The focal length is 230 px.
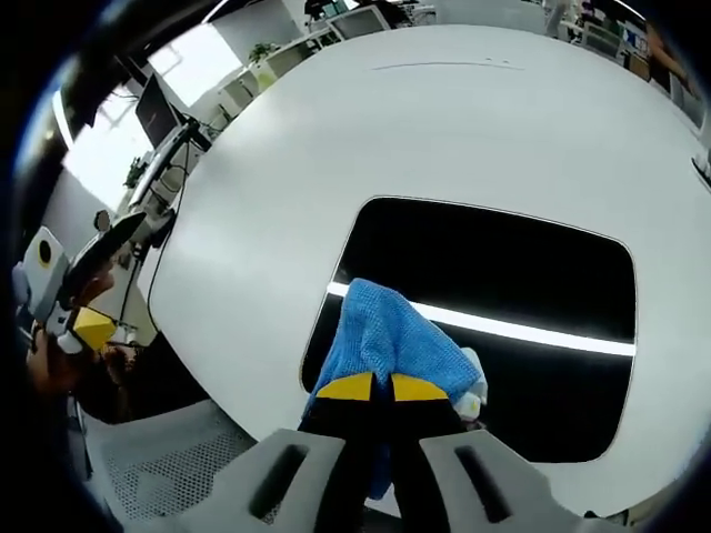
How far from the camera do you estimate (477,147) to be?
0.591ft

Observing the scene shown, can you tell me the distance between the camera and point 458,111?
8.27 inches

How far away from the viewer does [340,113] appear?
0.930ft

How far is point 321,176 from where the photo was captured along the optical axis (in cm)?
23.0

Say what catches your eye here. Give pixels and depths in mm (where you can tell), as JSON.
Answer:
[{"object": "blue cleaning cloth", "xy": [389, 333], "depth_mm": 113}, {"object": "dark rectangular mirror", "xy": [500, 278]}, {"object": "mesh chair", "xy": [167, 466]}]

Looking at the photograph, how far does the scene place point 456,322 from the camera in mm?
129

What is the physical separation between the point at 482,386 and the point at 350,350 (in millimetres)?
75

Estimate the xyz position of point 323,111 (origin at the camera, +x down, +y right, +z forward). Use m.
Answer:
(-0.254, -0.070, 0.307)

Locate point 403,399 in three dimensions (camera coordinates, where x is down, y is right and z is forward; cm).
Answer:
(5.0, 1.4, 8.0)

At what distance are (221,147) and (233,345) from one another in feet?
1.75

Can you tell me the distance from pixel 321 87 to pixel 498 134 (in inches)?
15.58

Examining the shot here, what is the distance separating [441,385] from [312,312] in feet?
0.35

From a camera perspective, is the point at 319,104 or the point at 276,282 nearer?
the point at 276,282

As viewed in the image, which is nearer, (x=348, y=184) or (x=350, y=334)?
(x=350, y=334)

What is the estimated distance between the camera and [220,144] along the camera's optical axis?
47.4 centimetres

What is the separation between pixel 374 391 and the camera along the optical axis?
9.1 centimetres

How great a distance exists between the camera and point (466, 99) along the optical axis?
0.22 metres

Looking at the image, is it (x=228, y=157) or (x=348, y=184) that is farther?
(x=228, y=157)
